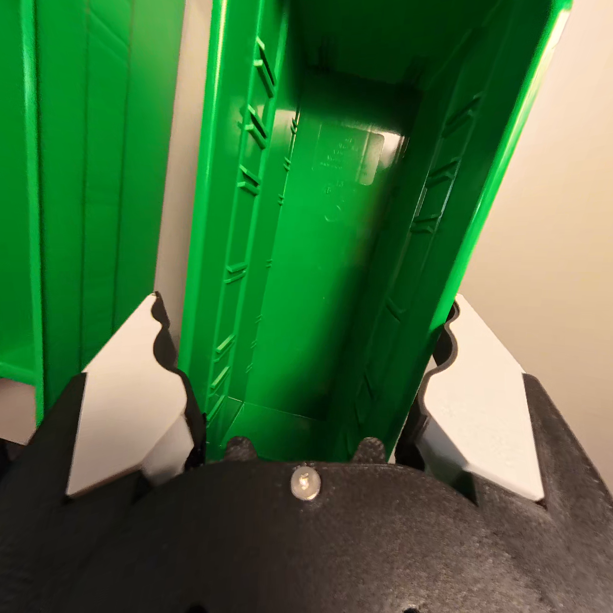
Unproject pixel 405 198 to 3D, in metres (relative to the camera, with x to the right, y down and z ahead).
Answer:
(0.058, -0.064, 0.151)

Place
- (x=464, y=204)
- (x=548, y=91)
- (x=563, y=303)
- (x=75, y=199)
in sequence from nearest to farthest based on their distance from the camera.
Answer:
1. (x=464, y=204)
2. (x=75, y=199)
3. (x=548, y=91)
4. (x=563, y=303)

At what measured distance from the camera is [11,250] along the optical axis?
17.6cm

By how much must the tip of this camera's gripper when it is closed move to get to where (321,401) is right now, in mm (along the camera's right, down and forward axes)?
(14, 95, 65)

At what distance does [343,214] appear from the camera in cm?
18.0

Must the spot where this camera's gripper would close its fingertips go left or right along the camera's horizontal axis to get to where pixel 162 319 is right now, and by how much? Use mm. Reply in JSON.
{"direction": "left", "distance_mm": 62}

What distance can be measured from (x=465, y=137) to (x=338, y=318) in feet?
0.422

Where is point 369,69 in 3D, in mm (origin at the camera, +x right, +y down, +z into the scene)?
(37, -140, 152)

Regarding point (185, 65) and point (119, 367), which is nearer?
point (119, 367)

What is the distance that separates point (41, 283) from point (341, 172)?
17.2 centimetres

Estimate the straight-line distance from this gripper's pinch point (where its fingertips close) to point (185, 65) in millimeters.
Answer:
168

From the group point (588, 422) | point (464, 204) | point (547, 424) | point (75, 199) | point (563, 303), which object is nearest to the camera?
point (547, 424)

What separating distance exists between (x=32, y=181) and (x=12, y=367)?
0.164 metres

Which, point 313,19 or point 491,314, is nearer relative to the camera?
point 313,19

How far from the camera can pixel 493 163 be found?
0.288 ft

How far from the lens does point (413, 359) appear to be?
11.1cm

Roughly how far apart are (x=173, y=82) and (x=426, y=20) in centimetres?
15.3

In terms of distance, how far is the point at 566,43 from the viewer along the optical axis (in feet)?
0.508

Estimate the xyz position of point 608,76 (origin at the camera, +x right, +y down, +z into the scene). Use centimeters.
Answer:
(18.5, -14.1, 15.7)

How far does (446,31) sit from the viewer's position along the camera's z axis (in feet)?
0.392

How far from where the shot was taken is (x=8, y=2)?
0.465 feet

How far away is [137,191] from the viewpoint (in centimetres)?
16.1

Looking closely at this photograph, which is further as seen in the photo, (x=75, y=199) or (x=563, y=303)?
(x=563, y=303)

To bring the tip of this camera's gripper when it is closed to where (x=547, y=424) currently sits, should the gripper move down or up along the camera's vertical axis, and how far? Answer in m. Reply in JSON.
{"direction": "down", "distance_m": 0.045}

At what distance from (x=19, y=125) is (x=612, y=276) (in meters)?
0.415

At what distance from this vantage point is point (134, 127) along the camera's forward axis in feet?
0.478

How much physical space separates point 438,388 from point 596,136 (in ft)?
0.720
